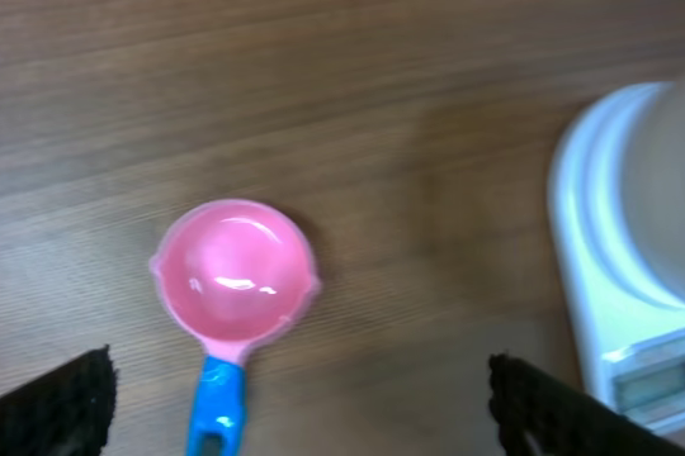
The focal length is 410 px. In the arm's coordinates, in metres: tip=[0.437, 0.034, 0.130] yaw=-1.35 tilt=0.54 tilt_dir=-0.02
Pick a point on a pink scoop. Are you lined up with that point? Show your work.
Pink scoop: pixel (232, 270)
Where the gripper would land: (277, 309)
Offset right in the image ≈ -0.023 m
Offset up in the image ≈ 0.019 m
Image right, in the arm's axes = (cos(yaw), sin(yaw)) = (cos(-1.35), sin(-1.35)) = (0.219, -0.976)
Image up, in the arm's axes = (-sin(yaw), cos(yaw)) = (0.976, 0.219)
Move = offset right × image right + offset up × image up = -0.023 × (0.219, -0.976) + 0.019 × (0.976, 0.219) = (0.014, 0.027) m
Target = tip + move = (0.437, 0.034) + (0.014, 0.027) = (0.451, 0.061) m
Distance to move = √(0.014² + 0.027²) = 0.030 m
Lined up (within 0.02 m)? 0.030 ≥ 0.02, so no
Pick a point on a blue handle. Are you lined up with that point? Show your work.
Blue handle: pixel (218, 409)
Where the gripper would land: (277, 309)
Offset right in the image ≈ -0.029 m
Offset up in the image ≈ -0.052 m
Image right, in the arm's axes = (cos(yaw), sin(yaw)) = (cos(-1.35), sin(-1.35)) = (0.219, -0.976)
Image up, in the arm's axes = (-sin(yaw), cos(yaw)) = (0.976, 0.219)
Move = offset right × image right + offset up × image up = -0.029 × (0.219, -0.976) + (-0.052) × (0.976, 0.219) = (-0.057, 0.017) m
Target = tip + move = (0.437, 0.034) + (-0.057, 0.017) = (0.380, 0.051) m
Distance to move = √((-0.057)² + 0.017²) = 0.059 m
Lined up (within 0.02 m)? 0.059 ≥ 0.02, so no
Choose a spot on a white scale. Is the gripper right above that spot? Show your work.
White scale: pixel (645, 335)
Where the gripper would land: (277, 309)
Offset right in the image ≈ 0.226 m
Offset up in the image ≈ -0.021 m
Image right, in the arm's axes = (cos(yaw), sin(yaw)) = (cos(-1.35), sin(-1.35)) = (0.219, -0.976)
Image up, in the arm's axes = (-sin(yaw), cos(yaw)) = (0.976, 0.219)
Move = offset right × image right + offset up × image up = 0.226 × (0.219, -0.976) + (-0.021) × (0.976, 0.219) = (0.029, -0.225) m
Target = tip + move = (0.437, 0.034) + (0.029, -0.225) = (0.466, -0.191) m
Distance to move = √(0.029² + (-0.225)²) = 0.227 m
Lined up (within 0.02 m)? 0.227 ≥ 0.02, so no
